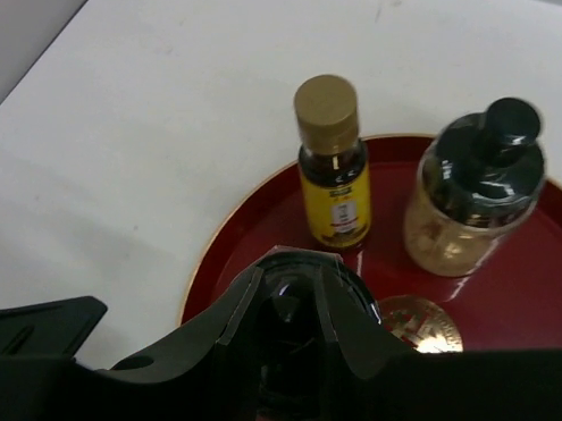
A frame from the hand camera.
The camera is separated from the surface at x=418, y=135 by 322mm.
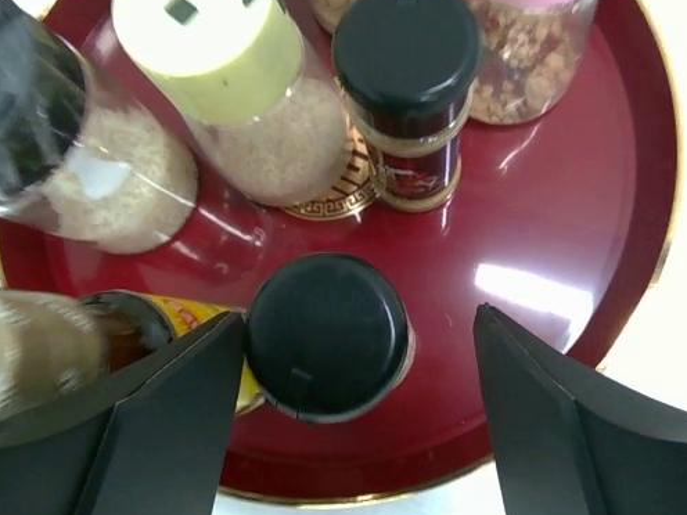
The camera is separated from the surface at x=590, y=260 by 224mm.
